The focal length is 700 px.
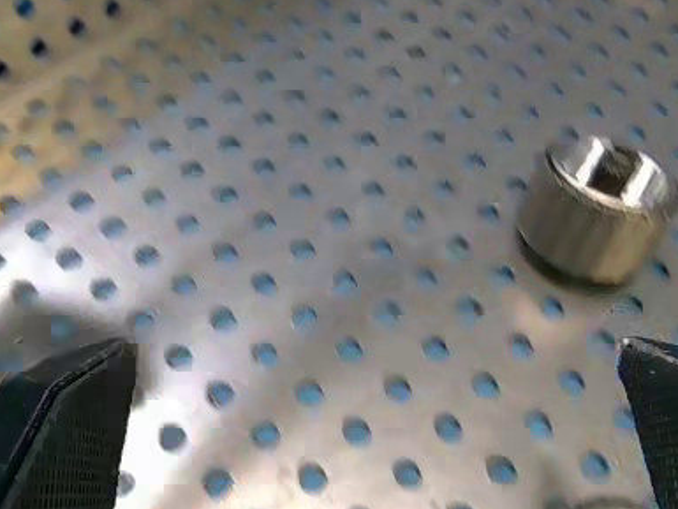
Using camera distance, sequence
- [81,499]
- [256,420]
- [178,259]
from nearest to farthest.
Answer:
[81,499], [256,420], [178,259]

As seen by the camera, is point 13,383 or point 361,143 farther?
point 361,143

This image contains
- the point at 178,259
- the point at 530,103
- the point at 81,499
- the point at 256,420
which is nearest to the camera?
the point at 81,499

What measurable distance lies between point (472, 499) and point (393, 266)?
0.211 feet

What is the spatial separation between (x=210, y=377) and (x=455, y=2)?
0.577 feet

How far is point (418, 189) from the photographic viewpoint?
0.677 feet

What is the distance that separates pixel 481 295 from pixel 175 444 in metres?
0.086

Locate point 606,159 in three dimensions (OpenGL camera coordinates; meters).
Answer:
(0.068, 0.024, -0.183)

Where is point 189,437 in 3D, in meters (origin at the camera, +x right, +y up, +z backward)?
(-0.034, -0.042, -0.155)

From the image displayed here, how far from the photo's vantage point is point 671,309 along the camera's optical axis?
18.5 centimetres

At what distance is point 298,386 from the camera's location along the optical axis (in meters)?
0.165

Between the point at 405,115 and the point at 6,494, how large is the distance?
0.610ft

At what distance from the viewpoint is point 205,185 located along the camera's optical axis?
20.3cm

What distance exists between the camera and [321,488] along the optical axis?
0.150 m

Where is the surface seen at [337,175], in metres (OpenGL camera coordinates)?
(-0.001, 0.023, -0.208)

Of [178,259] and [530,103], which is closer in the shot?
[178,259]

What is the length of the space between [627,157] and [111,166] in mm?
143

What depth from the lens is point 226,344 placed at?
0.171 metres

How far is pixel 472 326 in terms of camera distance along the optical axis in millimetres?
178

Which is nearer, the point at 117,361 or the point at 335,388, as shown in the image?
the point at 117,361

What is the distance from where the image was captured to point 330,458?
15.4 cm

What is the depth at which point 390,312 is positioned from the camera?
0.589ft

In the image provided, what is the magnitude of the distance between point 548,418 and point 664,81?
0.451ft
